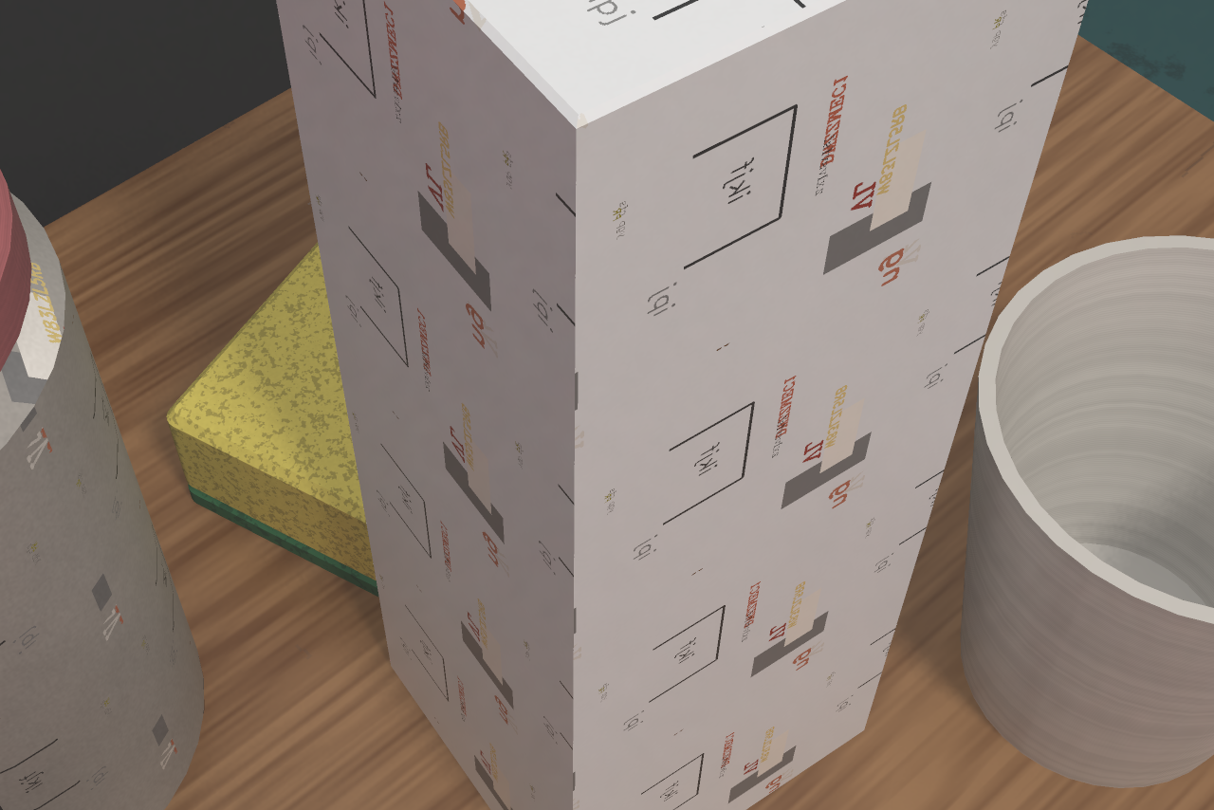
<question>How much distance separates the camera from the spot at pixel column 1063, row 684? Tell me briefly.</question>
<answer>Maybe 32.3 centimeters.</answer>
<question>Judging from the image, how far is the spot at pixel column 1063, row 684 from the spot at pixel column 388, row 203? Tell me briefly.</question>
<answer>Around 16.9 centimeters, point to point.</answer>
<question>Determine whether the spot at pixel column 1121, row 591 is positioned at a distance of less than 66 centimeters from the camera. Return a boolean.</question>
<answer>true</answer>
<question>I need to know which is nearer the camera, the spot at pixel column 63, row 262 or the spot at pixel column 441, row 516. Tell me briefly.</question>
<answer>Closer: the spot at pixel column 441, row 516</answer>
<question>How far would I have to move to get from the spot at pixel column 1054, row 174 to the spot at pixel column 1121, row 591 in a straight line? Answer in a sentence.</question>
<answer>That's roughly 20.3 centimeters.</answer>
